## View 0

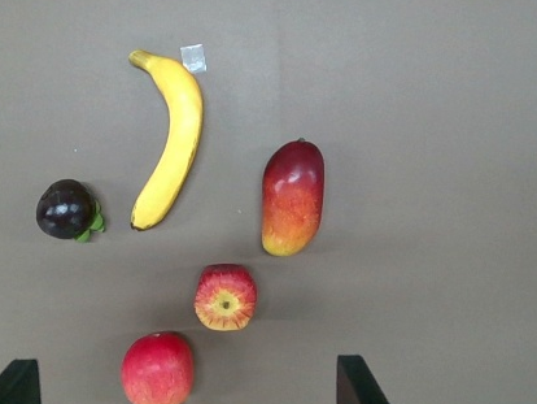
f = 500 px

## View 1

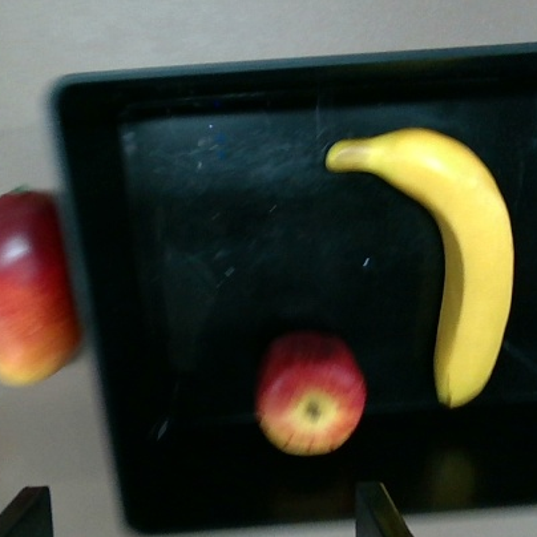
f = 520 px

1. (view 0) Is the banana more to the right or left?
Left.
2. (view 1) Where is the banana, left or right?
Right.
